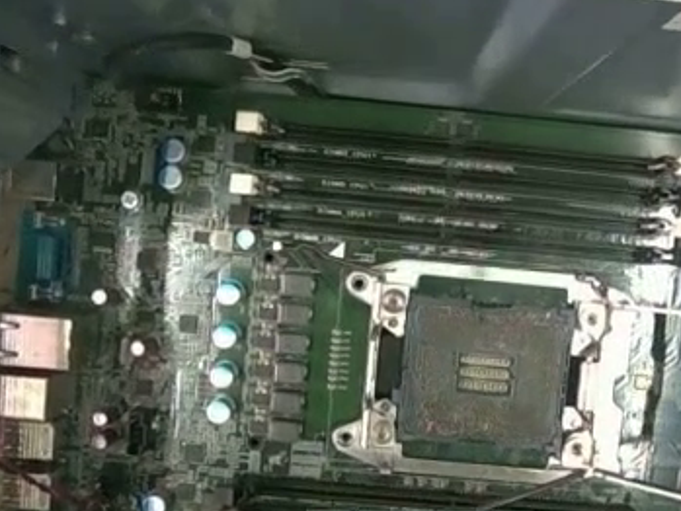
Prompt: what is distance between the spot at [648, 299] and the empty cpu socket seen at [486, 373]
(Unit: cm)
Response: 6.4 cm

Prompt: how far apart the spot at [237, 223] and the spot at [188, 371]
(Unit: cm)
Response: 5.9 cm

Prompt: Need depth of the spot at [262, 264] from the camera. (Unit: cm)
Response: 27.7 cm

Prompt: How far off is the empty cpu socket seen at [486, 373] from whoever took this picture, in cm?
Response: 27.2 cm

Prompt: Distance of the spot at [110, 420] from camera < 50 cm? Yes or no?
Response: Yes

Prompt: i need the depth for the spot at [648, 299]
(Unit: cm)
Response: 27.2 cm

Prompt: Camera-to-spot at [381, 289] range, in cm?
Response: 27.2 cm

